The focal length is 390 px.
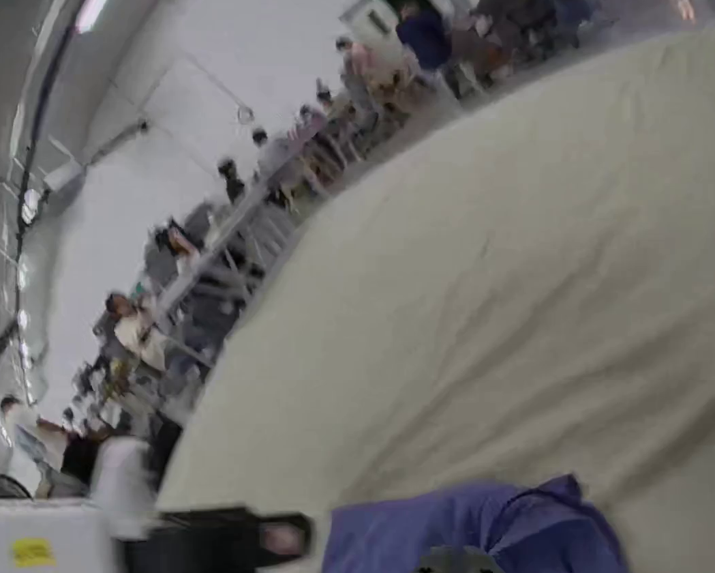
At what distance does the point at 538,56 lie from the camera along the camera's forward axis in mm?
3464

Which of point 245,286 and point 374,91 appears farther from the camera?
point 374,91

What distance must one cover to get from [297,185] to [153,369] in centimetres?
350.4

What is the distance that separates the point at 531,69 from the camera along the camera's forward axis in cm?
336.9

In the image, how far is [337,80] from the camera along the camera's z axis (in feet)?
21.932

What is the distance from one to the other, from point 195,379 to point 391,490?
287.3cm

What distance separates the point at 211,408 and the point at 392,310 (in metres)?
0.675

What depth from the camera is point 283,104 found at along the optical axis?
7.225 metres

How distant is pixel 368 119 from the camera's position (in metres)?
4.764

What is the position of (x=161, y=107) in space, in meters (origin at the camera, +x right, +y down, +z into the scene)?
(-4.462, -4.113, 7.676)

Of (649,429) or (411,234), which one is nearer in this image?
(649,429)

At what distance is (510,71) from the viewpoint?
142.32 inches

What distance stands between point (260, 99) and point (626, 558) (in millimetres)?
8357

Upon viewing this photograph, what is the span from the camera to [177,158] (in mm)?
8499

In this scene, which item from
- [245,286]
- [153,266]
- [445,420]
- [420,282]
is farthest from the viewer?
[153,266]

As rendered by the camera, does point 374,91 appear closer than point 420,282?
No

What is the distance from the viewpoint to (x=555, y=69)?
2.915 metres

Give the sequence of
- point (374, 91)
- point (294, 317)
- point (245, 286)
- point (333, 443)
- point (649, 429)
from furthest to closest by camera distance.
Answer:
1. point (374, 91)
2. point (245, 286)
3. point (294, 317)
4. point (333, 443)
5. point (649, 429)

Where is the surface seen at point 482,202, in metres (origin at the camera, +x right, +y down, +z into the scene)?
(0.216, -0.159, 0.674)

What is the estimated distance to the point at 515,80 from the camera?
11.039ft

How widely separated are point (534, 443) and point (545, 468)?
28 millimetres

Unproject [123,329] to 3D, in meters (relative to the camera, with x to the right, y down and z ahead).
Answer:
(-1.804, 0.218, 2.676)

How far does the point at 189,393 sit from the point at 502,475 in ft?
10.119
